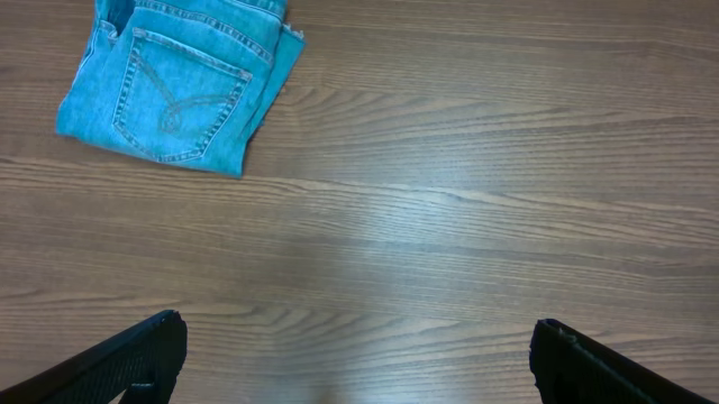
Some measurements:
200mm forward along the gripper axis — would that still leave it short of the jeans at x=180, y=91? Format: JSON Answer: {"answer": true}
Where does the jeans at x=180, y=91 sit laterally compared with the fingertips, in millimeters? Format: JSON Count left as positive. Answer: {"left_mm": 209}
